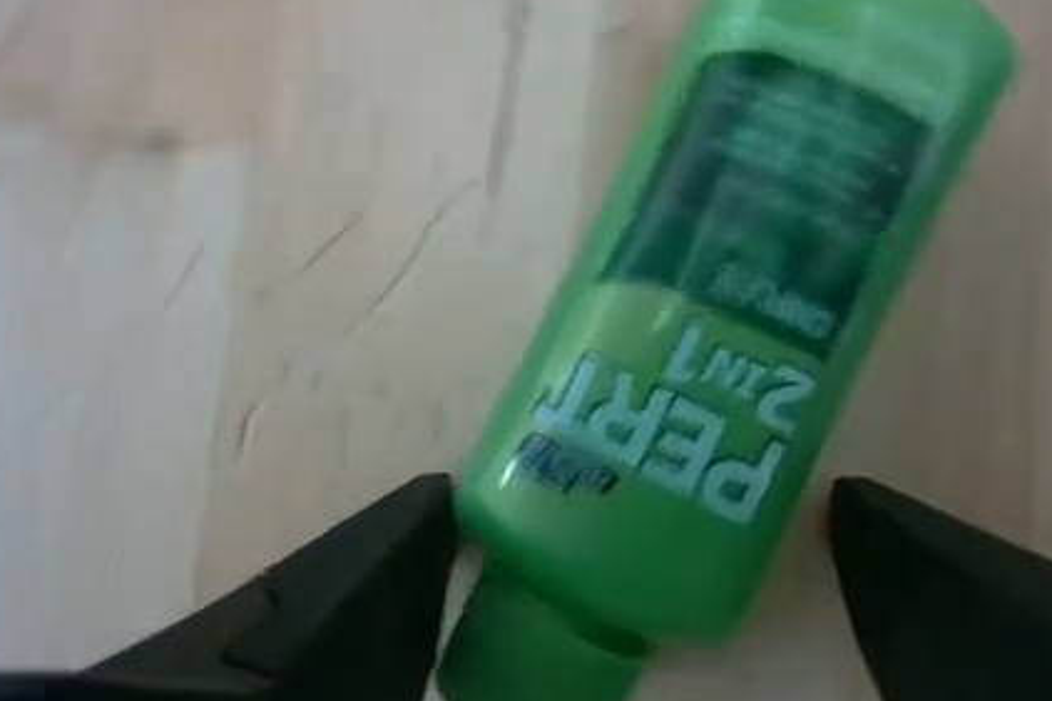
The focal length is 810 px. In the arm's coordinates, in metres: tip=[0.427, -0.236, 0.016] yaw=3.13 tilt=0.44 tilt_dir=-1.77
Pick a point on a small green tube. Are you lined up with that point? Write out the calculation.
Small green tube: pixel (724, 349)
Spot straight below the gripper: (643, 507)
Gap right in the picture ≈ 0.003 m
Gap up in the picture ≈ 0.018 m
Picture right, in the arm's axes = (cos(yaw), sin(yaw)) = (cos(3.13), sin(3.13)) = (-1.000, 0.012)
Picture up, in the arm's axes = (-sin(yaw), cos(yaw)) = (-0.012, -1.000)
Move = gap right × picture right + gap up × picture up = 0.003 × (-1.000, 0.012) + 0.018 × (-0.012, -1.000) = (-0.003, -0.018) m
Target = tip + move = (0.427, -0.236) + (-0.003, -0.018) = (0.424, -0.254) m
Distance to move = √((-0.003)² + (-0.018)²) = 0.018 m
Lined up (within 0.02 m)? 0.018 < 0.02, so yes
